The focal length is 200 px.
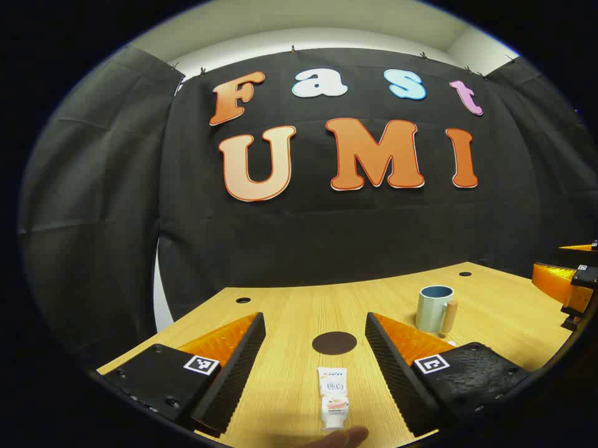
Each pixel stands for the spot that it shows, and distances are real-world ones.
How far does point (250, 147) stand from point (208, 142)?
214 mm

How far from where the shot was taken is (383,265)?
27.40 inches

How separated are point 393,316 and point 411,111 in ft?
3.038

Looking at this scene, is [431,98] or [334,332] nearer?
[334,332]

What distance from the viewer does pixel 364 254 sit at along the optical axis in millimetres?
705

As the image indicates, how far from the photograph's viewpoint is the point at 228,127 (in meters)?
0.716

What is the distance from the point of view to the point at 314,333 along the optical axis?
401mm

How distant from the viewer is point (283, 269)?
73.4 cm

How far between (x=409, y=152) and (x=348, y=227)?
0.430 m

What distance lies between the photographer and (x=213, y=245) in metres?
0.740

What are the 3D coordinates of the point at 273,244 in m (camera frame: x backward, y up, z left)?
(-0.731, -0.087, 0.096)

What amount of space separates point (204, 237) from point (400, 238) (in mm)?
759

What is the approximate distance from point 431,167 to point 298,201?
575mm

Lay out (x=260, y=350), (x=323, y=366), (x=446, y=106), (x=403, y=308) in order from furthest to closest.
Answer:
(x=446, y=106)
(x=403, y=308)
(x=260, y=350)
(x=323, y=366)

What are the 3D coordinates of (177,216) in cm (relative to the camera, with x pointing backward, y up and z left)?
(-68.7, 3.6, 48.4)

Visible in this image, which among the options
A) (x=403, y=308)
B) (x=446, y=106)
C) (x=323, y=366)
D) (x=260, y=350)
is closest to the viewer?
(x=323, y=366)

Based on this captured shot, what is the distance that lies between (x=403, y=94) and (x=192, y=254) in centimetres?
124.0

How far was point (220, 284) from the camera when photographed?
0.739 meters

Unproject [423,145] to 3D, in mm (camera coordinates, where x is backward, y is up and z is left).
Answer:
(-657, 384, -516)

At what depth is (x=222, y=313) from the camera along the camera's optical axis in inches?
20.50

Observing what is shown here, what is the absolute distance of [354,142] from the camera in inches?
26.45

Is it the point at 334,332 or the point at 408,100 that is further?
the point at 408,100

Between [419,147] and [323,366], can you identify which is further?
[419,147]
